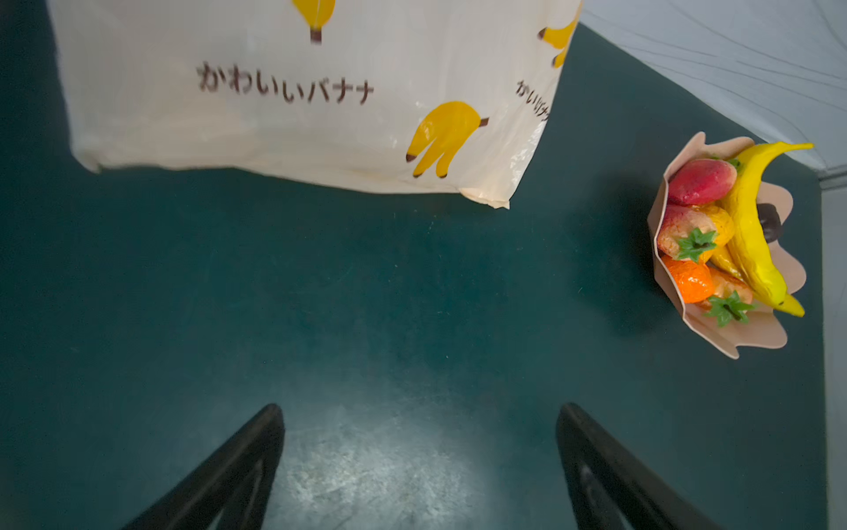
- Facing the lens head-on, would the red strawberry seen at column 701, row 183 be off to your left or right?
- Left.
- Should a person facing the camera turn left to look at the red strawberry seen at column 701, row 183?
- Yes.
